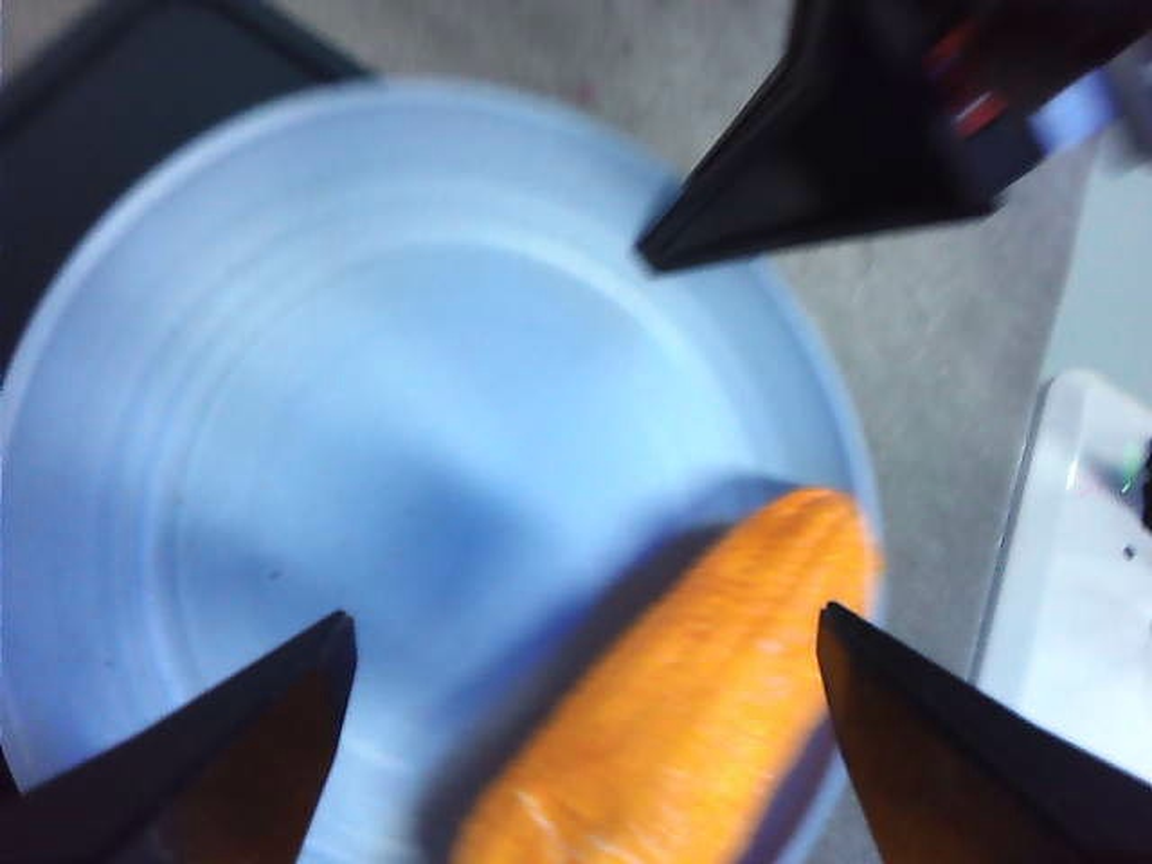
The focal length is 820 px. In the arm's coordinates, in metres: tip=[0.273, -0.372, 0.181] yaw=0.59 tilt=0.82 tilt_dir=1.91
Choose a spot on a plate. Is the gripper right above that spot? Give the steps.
Plate: pixel (366, 364)
Where the gripper would land: (474, 722)
Gap right in the image: about -0.042 m
Gap up in the image: about 0.085 m
Image right, in the arm's axes = (cos(yaw), sin(yaw)) = (cos(0.59), sin(0.59)) = (0.831, 0.556)
Image up, in the arm's axes = (-sin(yaw), cos(yaw)) = (-0.556, 0.831)
Move = gap right * image right + gap up * image up = -0.042 * (0.831, 0.556) + 0.085 * (-0.556, 0.831) = (-0.082, 0.047) m
Target = tip + move = (0.273, -0.372) + (-0.082, 0.047) = (0.191, -0.325) m
Length of the move = sqrt((-0.082)^2 + 0.047^2) = 0.095 m
Lined up (within 0.02 m)? 0.095 >= 0.02, so no
